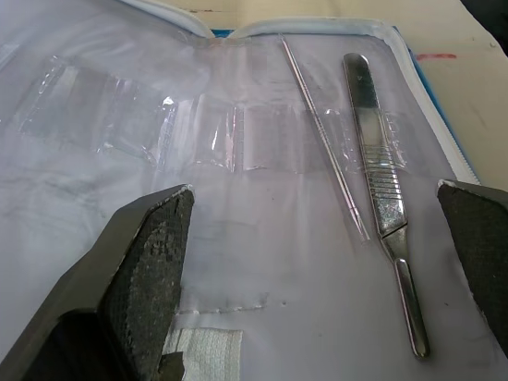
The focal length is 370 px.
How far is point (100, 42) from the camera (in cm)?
13.8
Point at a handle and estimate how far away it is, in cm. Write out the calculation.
Location: (417, 337)
Edges: (399, 258), (423, 358)
Size in the image = √((423 − 399)² + (358 − 258)²) = 103 px
Physical size ≈ 2.2 cm
Distance from the camera = focal length × physical size / size in the image = 370 × 2.2 / 103 = 7.9 cm
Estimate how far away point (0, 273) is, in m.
0.079
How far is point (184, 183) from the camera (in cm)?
10.5
